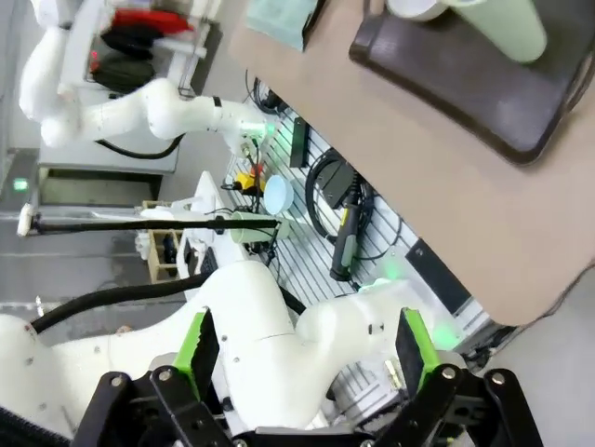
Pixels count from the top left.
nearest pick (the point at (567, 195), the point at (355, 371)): the point at (567, 195)
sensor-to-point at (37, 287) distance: 2.37 metres
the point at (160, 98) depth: 0.87 metres
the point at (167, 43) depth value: 3.43 metres
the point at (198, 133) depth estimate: 3.75 metres
